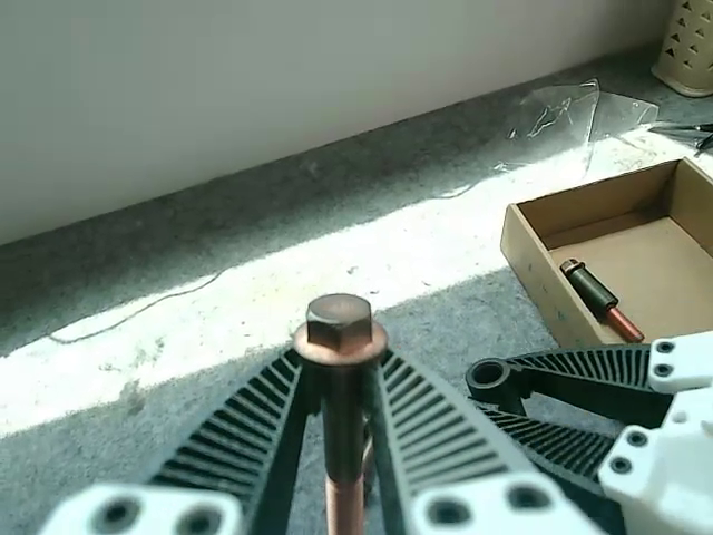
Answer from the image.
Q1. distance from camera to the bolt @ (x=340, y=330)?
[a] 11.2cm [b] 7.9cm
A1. [a] 11.2cm

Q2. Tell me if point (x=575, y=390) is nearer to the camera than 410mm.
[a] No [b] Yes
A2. [b] Yes

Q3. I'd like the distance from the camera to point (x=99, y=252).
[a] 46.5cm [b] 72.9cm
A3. [a] 46.5cm

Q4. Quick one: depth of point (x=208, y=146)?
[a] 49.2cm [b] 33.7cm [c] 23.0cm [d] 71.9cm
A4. [a] 49.2cm

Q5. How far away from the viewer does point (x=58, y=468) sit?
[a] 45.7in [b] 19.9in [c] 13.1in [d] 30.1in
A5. [c] 13.1in

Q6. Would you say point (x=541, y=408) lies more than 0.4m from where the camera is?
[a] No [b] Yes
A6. [a] No

